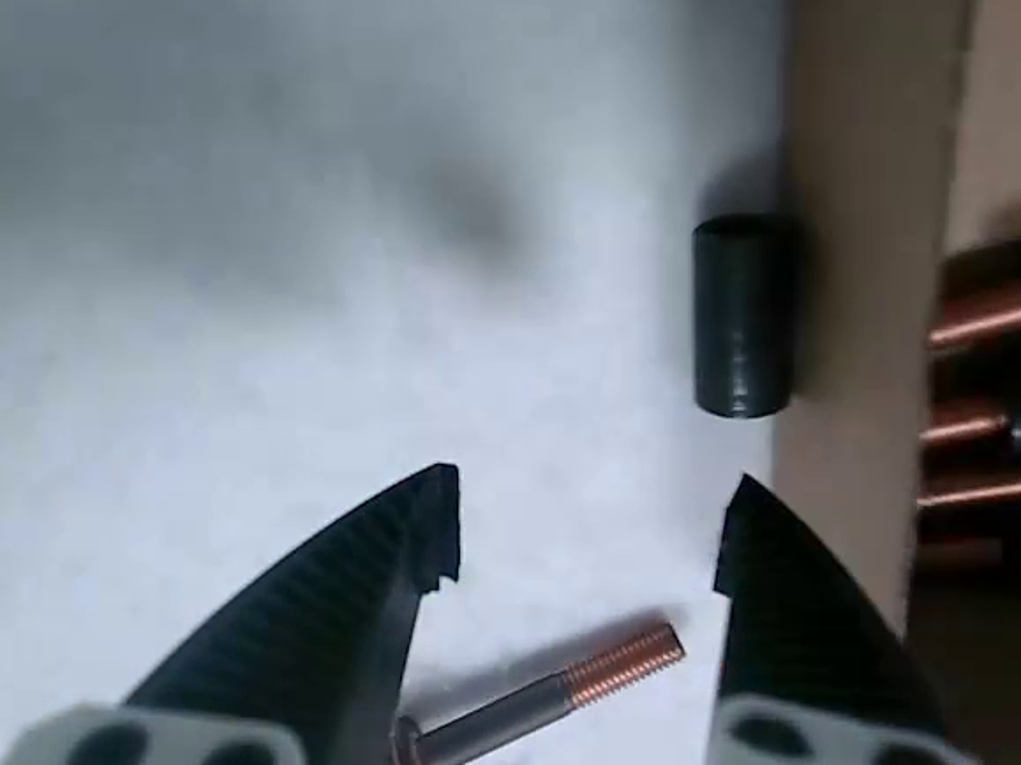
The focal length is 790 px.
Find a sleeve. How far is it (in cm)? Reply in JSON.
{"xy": [741, 314], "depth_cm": 14.4}
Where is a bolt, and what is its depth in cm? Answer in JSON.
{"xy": [538, 698], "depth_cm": 18.3}
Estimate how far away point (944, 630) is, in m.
0.165
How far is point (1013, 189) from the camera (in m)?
0.152
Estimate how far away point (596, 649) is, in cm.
18.8
